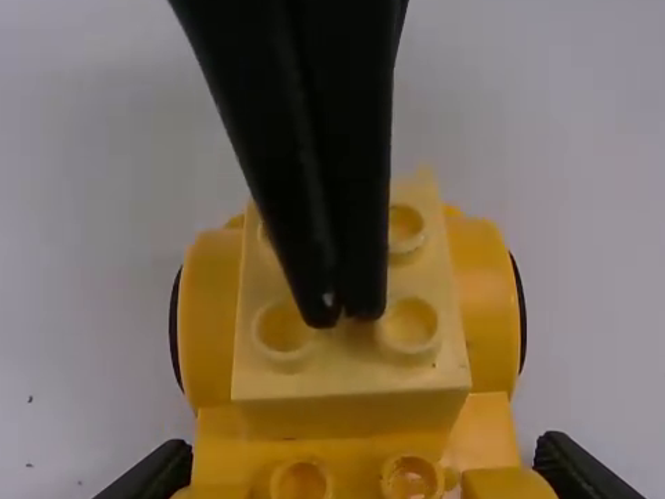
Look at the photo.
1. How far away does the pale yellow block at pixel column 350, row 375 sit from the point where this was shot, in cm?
7.2cm.
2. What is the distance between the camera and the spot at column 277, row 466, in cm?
7.8cm.
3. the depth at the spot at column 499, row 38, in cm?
17.3cm.
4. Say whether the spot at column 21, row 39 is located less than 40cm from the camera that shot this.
Yes.
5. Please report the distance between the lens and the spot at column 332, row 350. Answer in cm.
7.3cm.
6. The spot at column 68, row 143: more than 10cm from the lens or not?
Yes.
